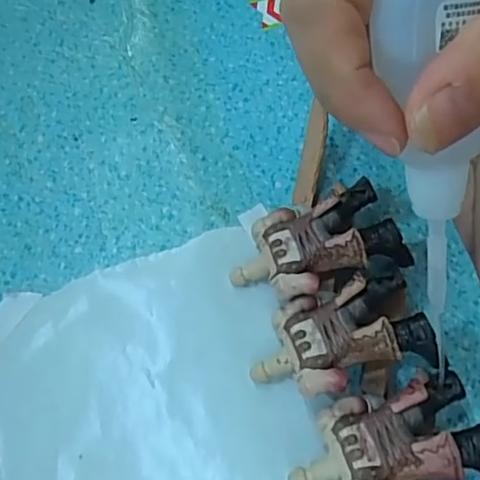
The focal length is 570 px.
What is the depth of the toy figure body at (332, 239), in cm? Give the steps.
Edge pixels: (231, 281), (393, 220)
Actual size ≈ 6.3 cm
Apparent size = √((393 - 231)² + (281 - 220)²) = 173 px
Depth = focal length × actual size / apparent size = 570 × 6.3 / 173 = 20.8 cm
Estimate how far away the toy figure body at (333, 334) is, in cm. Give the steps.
Edge pixels: (250, 371), (429, 323)
Actual size ≈ 6.2 cm
Apparent size = √((429 - 250)² + (371 - 323)²) = 185 px
Depth = focal length × actual size / apparent size = 570 × 6.2 / 185 = 19.1 cm
